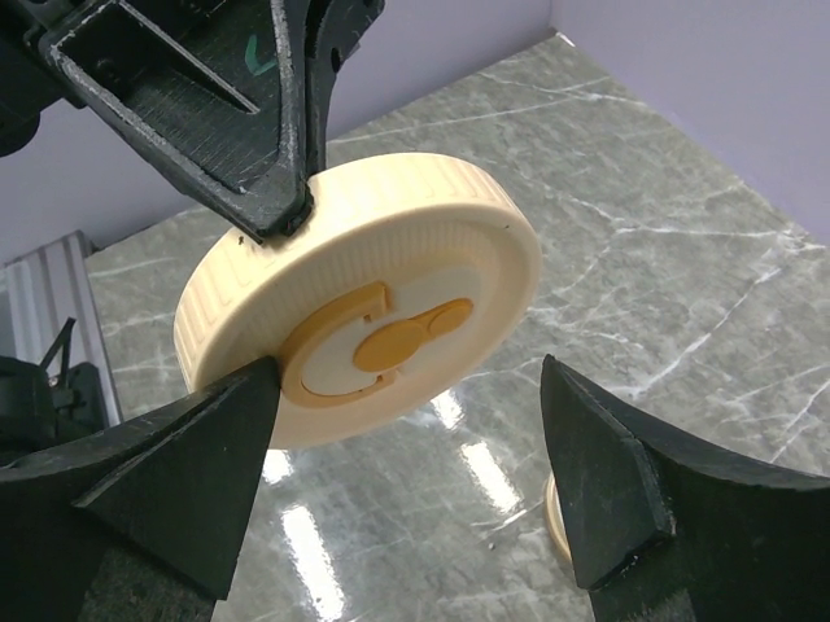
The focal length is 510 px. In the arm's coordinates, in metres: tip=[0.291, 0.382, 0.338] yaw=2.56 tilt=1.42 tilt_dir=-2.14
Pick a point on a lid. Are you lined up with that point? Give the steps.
Lid: at (407, 275)
Going straight down, the gripper lands at: (463, 528)
Gap right in the picture ≈ 0.004 m
Gap up in the picture ≈ 0.018 m
Picture right, in the arm's axes = (cos(yaw), sin(yaw)) = (cos(2.56), sin(2.56)) = (-0.836, 0.549)
Picture up, in the arm's axes = (-sin(yaw), cos(yaw)) = (-0.549, -0.836)
Move = gap right · picture right + gap up · picture up = 0.004 · (-0.836, 0.549) + 0.018 · (-0.549, -0.836) = (-0.013, -0.013) m
New position = tip + move = (0.291, 0.382) + (-0.013, -0.013) = (0.278, 0.369) m
Distance to move = √((-0.013)² + (-0.013)²) = 0.018 m
Lined up (within 0.02 m)? 0.018 < 0.02, so yes
